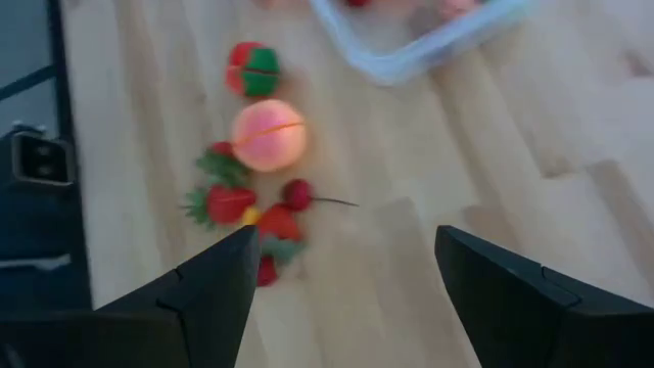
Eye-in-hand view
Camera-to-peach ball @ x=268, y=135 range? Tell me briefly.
About 8.8 inches from the camera.
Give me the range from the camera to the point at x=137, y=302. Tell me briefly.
Close to 2.3 inches.
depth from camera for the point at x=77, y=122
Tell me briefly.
Somewhere near 12.6 inches.
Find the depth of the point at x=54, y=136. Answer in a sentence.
The point at x=54, y=136 sits about 12.5 inches away.
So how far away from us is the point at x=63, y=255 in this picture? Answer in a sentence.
The depth is 11.5 inches.
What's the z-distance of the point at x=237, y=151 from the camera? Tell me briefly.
About 9.2 inches.
